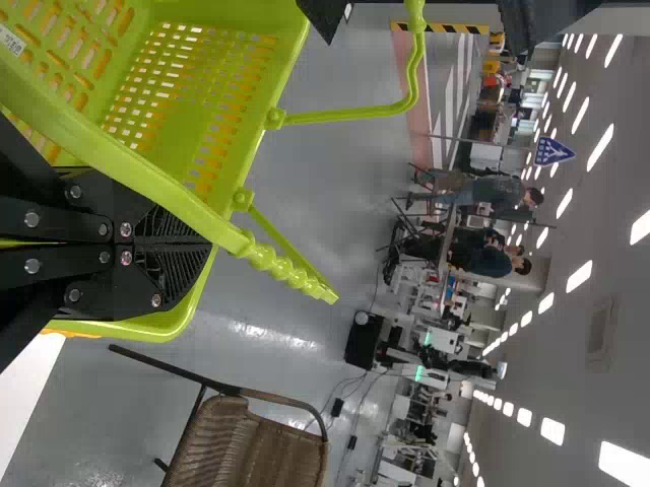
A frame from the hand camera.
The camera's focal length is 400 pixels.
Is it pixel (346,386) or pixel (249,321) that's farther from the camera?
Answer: Pixel (346,386).
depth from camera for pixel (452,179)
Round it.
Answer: ~5.3 m.
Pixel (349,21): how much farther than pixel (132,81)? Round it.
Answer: ~2.3 m.
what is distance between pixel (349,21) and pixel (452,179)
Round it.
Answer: ~3.0 m.
